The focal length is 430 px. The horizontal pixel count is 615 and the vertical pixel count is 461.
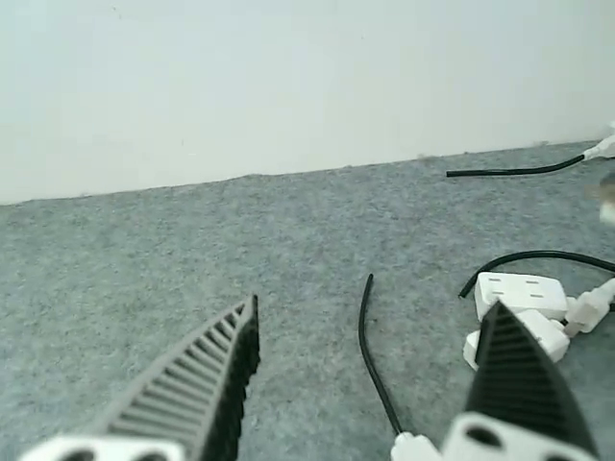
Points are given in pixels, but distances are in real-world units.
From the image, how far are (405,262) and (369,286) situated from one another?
39 mm

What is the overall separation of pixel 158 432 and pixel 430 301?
24.3cm

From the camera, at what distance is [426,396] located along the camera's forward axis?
0.238 metres

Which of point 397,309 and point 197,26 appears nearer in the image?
point 397,309

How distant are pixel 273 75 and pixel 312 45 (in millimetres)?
46

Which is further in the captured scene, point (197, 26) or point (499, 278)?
point (197, 26)

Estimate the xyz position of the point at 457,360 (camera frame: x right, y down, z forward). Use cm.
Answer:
(8.8, 7.5, 25.3)

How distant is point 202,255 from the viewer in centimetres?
37.2

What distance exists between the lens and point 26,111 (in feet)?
1.426

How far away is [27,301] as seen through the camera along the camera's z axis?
35.5 cm

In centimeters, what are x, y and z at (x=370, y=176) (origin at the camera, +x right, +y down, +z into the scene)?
(6.6, -5.6, 44.3)

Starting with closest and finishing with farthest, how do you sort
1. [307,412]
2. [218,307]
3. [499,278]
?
[307,412]
[499,278]
[218,307]

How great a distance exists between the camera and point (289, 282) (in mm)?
328

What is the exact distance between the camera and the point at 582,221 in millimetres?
342

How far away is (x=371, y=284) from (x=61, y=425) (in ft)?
0.700

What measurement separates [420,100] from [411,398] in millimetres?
295

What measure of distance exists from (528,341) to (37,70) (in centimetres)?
47.1

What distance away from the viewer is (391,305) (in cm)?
29.5

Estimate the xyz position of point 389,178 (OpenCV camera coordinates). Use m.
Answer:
(0.084, -0.053, 0.436)

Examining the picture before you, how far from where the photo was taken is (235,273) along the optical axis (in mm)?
347

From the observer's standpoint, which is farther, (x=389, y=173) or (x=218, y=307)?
(x=389, y=173)

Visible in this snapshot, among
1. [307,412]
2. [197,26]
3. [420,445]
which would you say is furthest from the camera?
[197,26]

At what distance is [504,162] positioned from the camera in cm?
42.9
